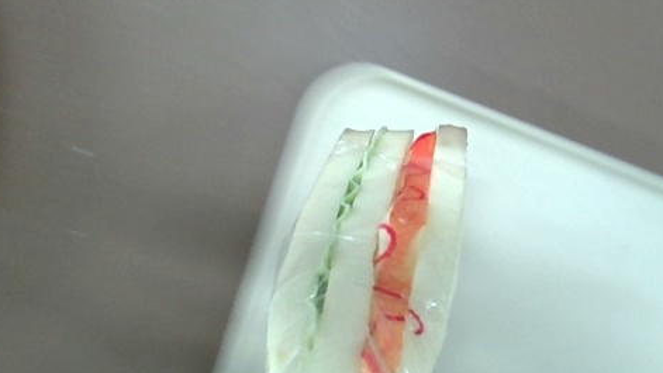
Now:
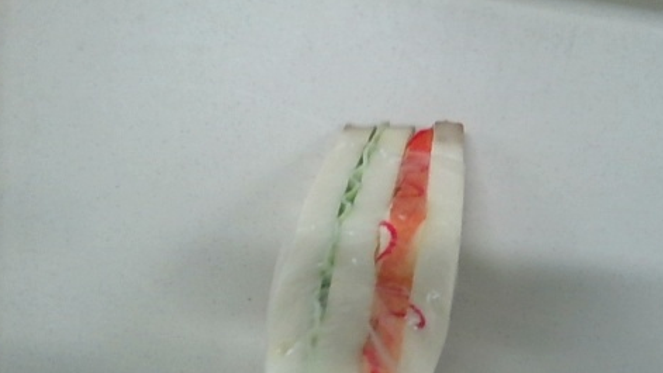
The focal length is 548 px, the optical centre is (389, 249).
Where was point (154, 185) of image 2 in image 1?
hidden
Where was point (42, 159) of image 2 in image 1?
hidden
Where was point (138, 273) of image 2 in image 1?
hidden
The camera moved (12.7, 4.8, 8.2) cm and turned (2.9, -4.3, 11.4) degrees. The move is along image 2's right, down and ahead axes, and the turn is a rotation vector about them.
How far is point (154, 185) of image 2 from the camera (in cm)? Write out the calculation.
Match in image 1: hidden, so can't triangulate
Depth ≈ 21.3 cm
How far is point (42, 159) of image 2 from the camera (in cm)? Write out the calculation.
Match in image 1: hidden, so can't triangulate
Depth ≈ 21.2 cm
